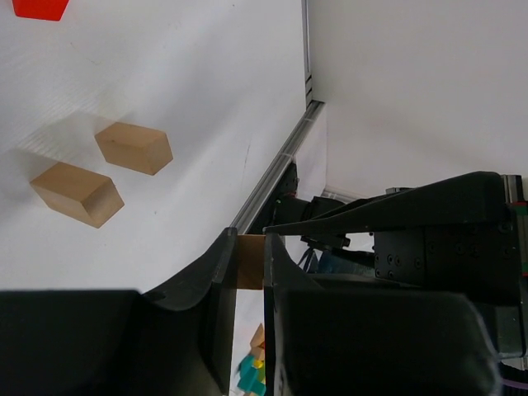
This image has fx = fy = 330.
Horizontally, the gripper falls on this side of the tan block at pixel (83, 194) in the photo: right
In the image, the sideways direction away from the tan cube at pixel (134, 148) for the gripper is right.
